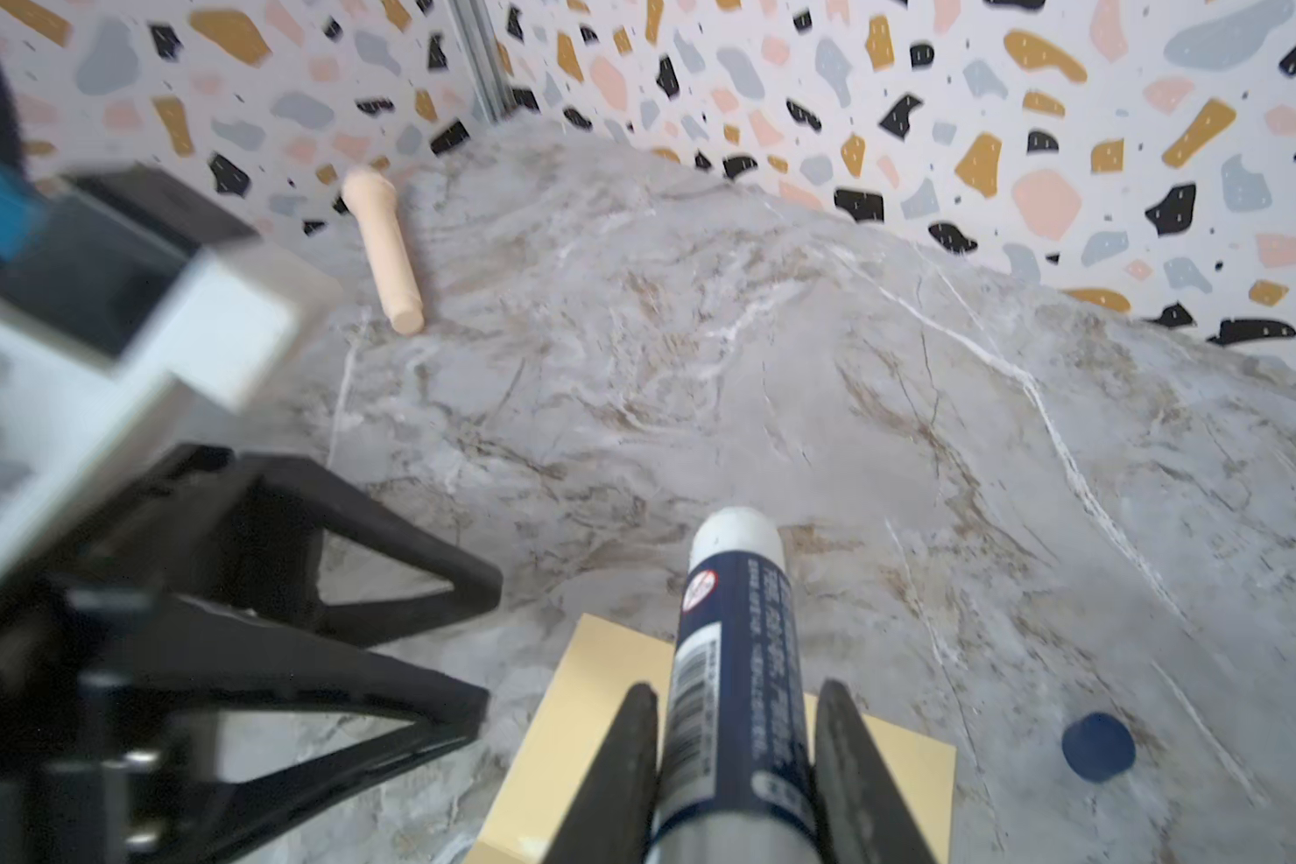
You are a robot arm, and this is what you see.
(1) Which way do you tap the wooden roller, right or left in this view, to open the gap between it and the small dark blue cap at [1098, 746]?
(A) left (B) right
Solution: (A)
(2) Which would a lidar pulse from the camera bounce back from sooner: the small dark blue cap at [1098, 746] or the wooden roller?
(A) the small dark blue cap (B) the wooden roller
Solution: (A)
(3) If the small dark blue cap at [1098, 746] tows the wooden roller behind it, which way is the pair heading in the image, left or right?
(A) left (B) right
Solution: (B)
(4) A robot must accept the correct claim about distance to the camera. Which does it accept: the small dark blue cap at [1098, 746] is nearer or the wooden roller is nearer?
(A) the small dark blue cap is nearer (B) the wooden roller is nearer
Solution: (A)
